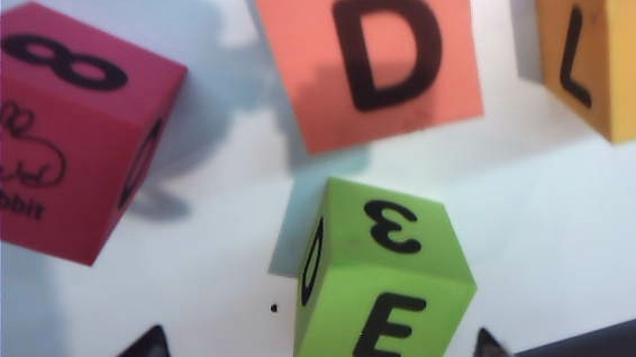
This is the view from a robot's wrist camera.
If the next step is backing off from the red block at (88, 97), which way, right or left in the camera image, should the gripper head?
right

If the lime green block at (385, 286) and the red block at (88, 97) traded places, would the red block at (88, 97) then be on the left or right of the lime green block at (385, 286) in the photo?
right

